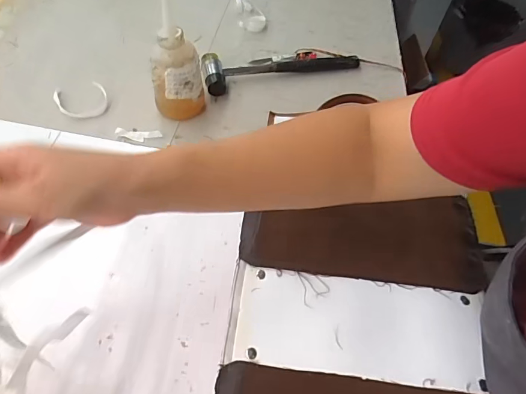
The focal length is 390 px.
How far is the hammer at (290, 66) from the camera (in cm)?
58.4
